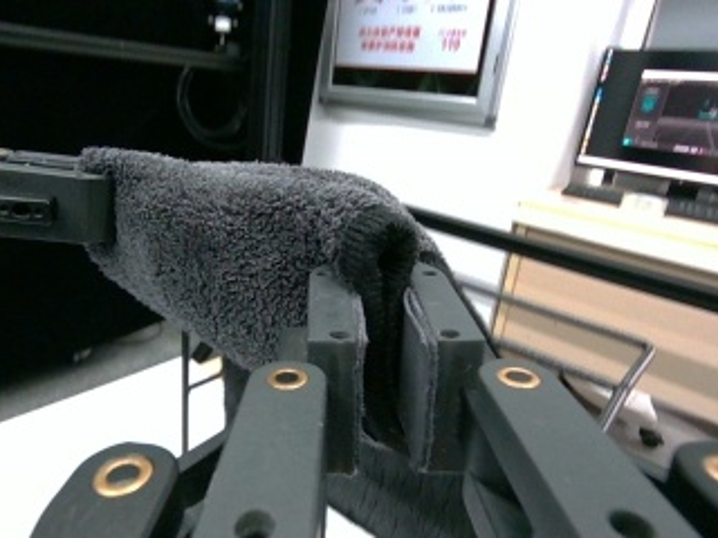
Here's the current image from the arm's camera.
The actual distance between the spot at pixel (97, 357) and the spot at pixel (656, 39) is close to 2.17 meters.
Looking at the spot at pixel (259, 146) and the spot at pixel (530, 30), the one further back is the spot at pixel (259, 146).
Along the optical axis, the spot at pixel (97, 357) is offset behind the spot at pixel (651, 310) by 0.39 meters.
In this photo, of the spot at pixel (622, 220) and the wall screen at (413, 43), the one closer to the camera is the spot at pixel (622, 220).
From the viewpoint of this photo, the spot at pixel (369, 252) is 0.10 meters away.
From the look of it, the spot at pixel (656, 39) is 1.66 meters from the camera.
